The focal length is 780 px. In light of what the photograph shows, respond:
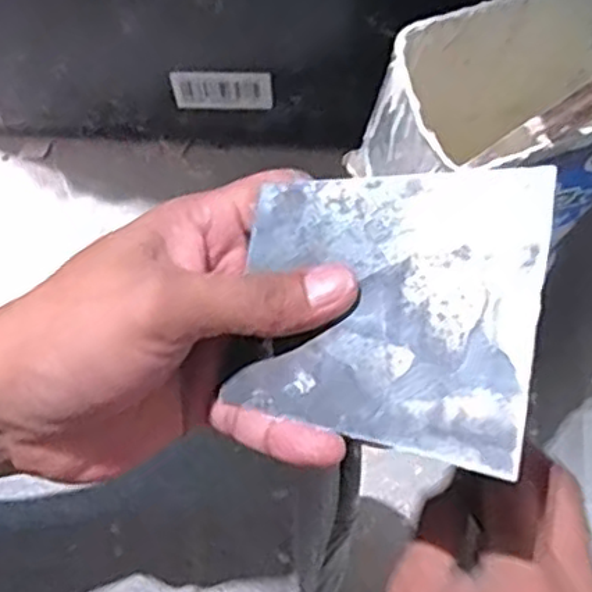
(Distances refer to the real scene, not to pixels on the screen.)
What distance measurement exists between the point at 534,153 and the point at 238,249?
9.42 inches

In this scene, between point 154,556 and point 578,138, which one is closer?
point 154,556

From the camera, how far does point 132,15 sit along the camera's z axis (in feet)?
2.436

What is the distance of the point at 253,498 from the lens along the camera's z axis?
14.83 inches

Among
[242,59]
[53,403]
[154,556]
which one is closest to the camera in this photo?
[53,403]

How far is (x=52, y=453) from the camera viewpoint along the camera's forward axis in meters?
0.256

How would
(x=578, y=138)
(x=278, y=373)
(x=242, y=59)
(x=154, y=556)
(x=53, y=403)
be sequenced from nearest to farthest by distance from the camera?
1. (x=53, y=403)
2. (x=278, y=373)
3. (x=154, y=556)
4. (x=578, y=138)
5. (x=242, y=59)

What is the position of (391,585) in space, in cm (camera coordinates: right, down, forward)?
(3.9, 11.9, 32.0)

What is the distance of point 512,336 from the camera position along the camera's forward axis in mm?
239

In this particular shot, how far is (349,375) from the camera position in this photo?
0.253 metres

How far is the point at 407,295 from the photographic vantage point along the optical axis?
25.4 centimetres

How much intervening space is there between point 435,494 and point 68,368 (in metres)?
0.174

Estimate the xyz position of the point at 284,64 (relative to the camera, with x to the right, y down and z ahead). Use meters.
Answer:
(-0.012, -0.231, 0.779)

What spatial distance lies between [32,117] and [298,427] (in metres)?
0.718

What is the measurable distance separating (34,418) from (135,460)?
1.70 inches

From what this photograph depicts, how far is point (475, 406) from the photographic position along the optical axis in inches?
9.35

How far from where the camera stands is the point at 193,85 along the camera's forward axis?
80.4 centimetres

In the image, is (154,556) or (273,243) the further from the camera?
(154,556)

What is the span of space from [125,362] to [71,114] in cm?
68.4

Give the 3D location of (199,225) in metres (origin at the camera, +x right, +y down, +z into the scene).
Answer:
(-0.034, -0.024, 0.270)

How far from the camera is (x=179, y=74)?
795mm

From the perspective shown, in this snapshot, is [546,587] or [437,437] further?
[546,587]

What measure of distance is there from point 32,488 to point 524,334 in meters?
0.277
